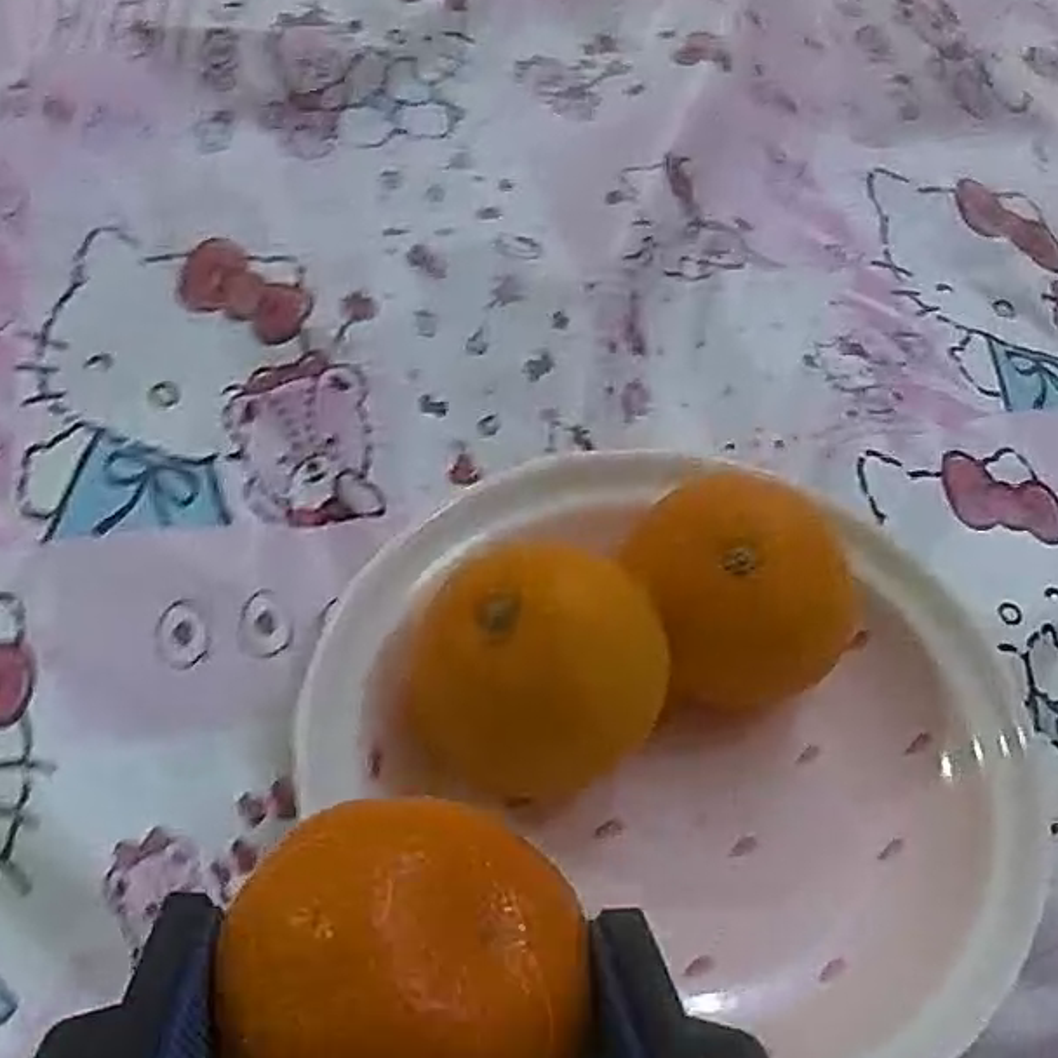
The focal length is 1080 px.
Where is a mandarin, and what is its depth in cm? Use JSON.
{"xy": [397, 987], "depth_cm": 9.7}
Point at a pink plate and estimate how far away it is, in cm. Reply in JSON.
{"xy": [832, 869], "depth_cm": 26.6}
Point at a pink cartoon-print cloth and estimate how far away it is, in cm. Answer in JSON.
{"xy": [214, 162], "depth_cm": 37.3}
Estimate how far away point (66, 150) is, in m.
0.353
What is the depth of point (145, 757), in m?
0.262
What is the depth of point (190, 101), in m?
0.376
